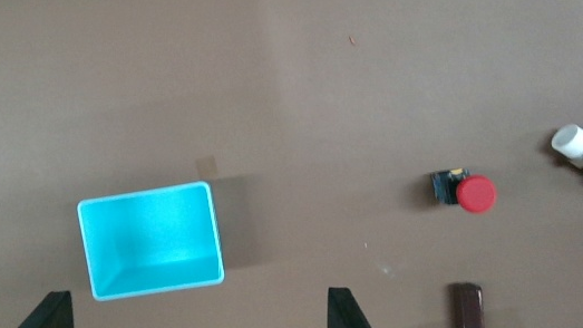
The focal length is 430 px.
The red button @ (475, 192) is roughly 4 cm across.
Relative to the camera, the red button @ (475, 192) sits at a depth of 44 cm.
